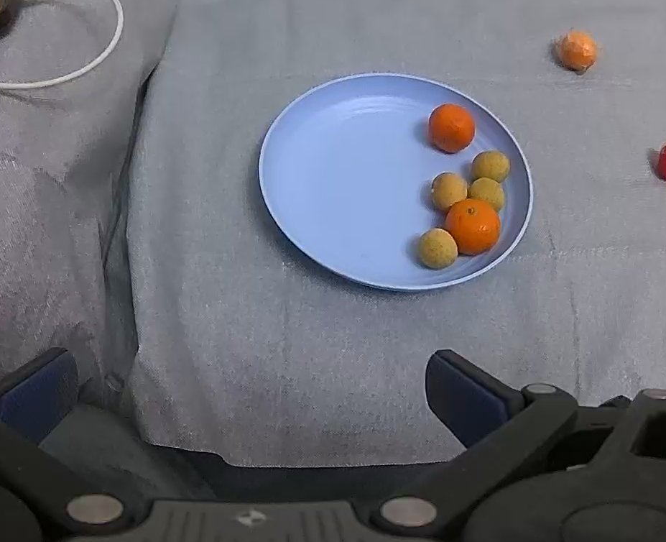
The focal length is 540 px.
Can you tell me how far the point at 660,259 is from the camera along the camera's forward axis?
1.186 feet

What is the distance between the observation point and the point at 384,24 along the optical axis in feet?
1.62

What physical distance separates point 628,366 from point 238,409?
260mm

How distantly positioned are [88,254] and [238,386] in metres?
0.12

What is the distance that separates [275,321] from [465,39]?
34.6 cm

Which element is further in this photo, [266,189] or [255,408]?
[266,189]

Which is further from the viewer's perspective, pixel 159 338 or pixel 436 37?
pixel 436 37

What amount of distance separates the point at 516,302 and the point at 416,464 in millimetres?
126

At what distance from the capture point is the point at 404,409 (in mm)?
315

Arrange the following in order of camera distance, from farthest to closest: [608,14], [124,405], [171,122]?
[608,14]
[171,122]
[124,405]

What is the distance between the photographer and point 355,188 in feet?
1.26

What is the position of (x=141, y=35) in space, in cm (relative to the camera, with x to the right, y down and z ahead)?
(-14.8, -18.5, 37.2)

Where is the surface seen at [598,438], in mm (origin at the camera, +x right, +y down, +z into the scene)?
(51, 32, 89)

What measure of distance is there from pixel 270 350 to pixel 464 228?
0.15 metres

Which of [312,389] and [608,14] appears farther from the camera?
[608,14]

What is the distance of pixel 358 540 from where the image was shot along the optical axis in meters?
0.06

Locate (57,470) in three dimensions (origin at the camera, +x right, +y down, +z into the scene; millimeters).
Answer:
(-38, 30, 65)

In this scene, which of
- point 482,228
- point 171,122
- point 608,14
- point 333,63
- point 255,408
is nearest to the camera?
point 255,408

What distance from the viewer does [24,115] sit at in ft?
0.82

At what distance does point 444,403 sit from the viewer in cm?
13.1

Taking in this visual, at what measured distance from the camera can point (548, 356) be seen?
12.96 inches

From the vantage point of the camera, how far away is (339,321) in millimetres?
339

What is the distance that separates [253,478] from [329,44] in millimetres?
384
